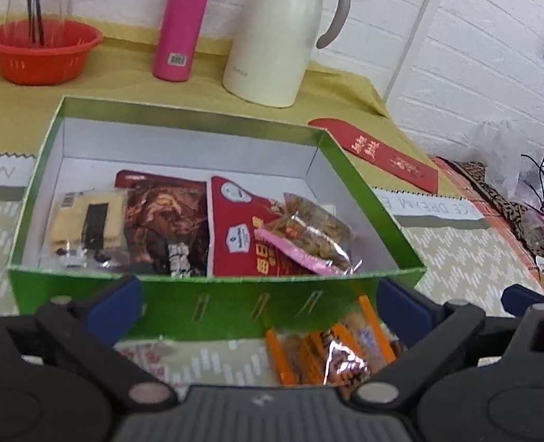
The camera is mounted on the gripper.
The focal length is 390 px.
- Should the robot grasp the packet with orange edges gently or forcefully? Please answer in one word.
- Gently
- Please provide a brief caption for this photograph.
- Robot gripper approaching packets at a green-sided tray
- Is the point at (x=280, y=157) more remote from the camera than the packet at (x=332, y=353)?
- yes
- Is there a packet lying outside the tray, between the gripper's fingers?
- Yes, a packet lies outside the tray between the gripper's fingers.
